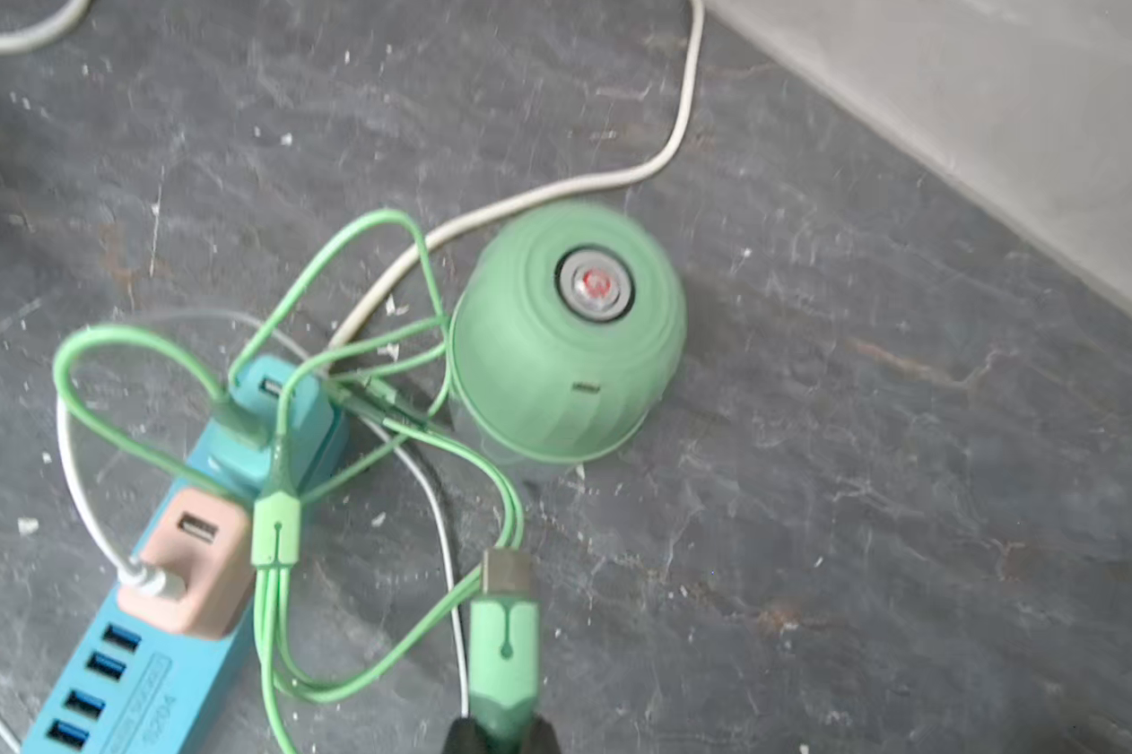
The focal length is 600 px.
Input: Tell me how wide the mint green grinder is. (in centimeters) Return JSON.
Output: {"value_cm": 7.7}
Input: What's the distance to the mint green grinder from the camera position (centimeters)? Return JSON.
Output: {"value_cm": 20.1}
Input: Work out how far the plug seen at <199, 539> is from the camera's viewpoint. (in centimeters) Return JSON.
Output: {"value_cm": 19.1}
